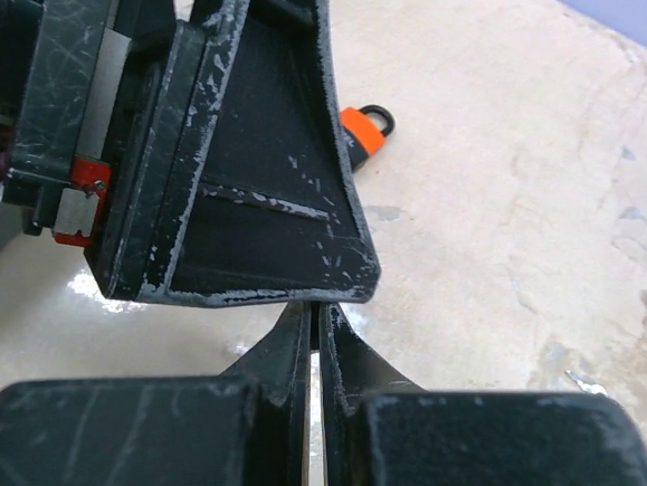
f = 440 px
What's the depth of the point at (625, 69) in this frame?
[a] 8.8 in [b] 19.3 in

[b]

I'm wondering how far the point at (245, 226) is from the point at (91, 36).
[a] 0.5 in [b] 1.9 in [c] 1.0 in

[b]

Give me the range from the camera to the point at (561, 142).
[a] 23.6 in [b] 16.6 in [c] 11.7 in

[b]

